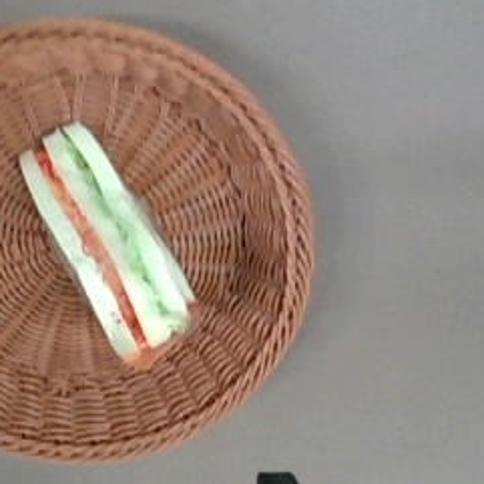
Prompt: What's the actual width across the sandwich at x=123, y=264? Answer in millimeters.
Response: 50

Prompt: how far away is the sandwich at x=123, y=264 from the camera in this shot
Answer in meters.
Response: 0.423

